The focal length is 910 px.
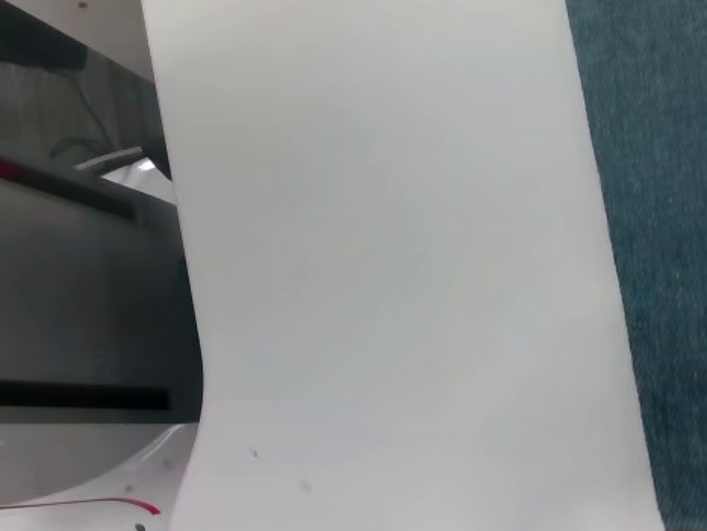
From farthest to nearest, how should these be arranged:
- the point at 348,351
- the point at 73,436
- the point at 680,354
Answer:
1. the point at 73,436
2. the point at 348,351
3. the point at 680,354

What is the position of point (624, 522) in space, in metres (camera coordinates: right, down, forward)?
(0.064, 0.061, 0.213)

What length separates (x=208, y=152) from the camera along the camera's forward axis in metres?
0.282

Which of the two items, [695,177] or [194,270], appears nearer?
[695,177]

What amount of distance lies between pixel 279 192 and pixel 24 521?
2.208ft

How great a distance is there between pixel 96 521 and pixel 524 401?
0.666m

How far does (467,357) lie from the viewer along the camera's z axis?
23.6cm

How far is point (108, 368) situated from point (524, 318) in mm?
428

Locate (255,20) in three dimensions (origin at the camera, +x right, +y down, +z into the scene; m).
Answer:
(-0.029, -0.073, 0.281)

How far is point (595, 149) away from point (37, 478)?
0.545 meters

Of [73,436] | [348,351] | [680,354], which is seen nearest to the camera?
[680,354]

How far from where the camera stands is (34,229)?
59.2 cm

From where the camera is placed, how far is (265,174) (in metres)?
0.272

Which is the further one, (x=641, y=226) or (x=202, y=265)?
(x=202, y=265)

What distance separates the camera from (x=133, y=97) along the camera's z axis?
117.3 cm

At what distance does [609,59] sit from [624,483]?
0.104m

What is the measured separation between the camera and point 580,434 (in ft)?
0.724

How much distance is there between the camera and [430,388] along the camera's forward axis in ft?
0.786

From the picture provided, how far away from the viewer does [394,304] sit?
0.248 meters

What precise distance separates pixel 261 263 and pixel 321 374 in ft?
0.126

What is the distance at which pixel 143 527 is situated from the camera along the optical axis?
2.605 ft

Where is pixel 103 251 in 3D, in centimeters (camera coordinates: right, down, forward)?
(-17.2, -0.9, 64.0)

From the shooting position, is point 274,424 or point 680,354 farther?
point 274,424
